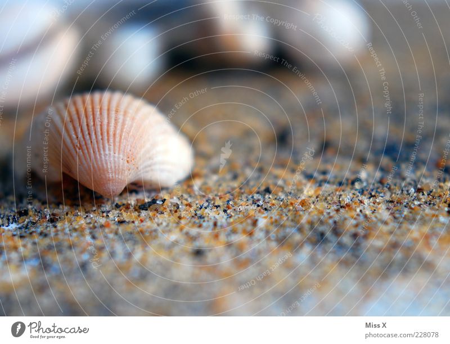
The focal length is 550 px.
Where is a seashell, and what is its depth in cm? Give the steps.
Location: (108, 143)
Opposite edges: (27, 135), (192, 153)
Size in the image = √((192 − 27)² + (153 − 135)²) = 166 px
Physical size ≈ 2.7 cm
Depth = focal length × physical size / size in the image = 550 × 2.7 / 166 = 8.9 cm
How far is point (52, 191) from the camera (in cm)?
9.0
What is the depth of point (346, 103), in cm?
11.5
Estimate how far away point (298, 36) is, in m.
0.123
